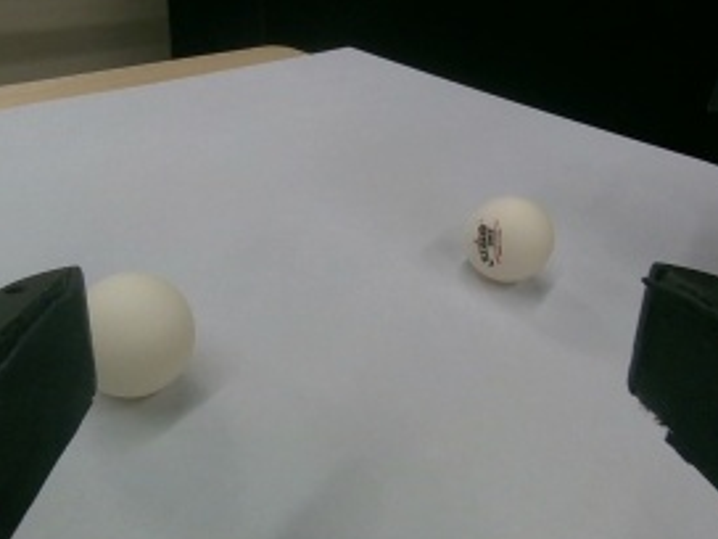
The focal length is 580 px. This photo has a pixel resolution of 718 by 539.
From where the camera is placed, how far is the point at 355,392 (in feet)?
0.674

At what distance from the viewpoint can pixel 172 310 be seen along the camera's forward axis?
0.174 metres

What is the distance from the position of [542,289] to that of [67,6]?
1.547 meters

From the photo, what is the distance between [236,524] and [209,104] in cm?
33.2

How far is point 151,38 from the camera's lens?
1625 mm

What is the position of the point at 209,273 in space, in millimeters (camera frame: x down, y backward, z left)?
(2, -248, 66)

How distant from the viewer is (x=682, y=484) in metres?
0.199

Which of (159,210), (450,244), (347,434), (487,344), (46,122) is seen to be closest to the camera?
(347,434)

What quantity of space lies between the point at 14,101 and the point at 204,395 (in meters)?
0.353

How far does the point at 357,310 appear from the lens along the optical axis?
0.801ft

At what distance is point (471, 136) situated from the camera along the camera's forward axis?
0.445m

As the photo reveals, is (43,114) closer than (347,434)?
No

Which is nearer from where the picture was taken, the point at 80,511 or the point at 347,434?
the point at 80,511

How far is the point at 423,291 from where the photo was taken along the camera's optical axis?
0.263 m

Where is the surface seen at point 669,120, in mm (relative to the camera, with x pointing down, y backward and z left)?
(-193, -771, -397)

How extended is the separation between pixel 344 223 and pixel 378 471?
150 mm

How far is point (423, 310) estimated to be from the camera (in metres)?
0.252

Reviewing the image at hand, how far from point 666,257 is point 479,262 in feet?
0.432

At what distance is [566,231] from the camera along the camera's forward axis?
1.111 ft

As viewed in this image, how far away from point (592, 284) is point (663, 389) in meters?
0.225

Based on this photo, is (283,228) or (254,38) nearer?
(283,228)

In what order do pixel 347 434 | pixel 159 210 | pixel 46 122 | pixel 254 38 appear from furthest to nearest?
pixel 254 38, pixel 46 122, pixel 159 210, pixel 347 434

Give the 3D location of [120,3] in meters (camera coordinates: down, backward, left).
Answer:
(-0.734, -1.499, 0.660)
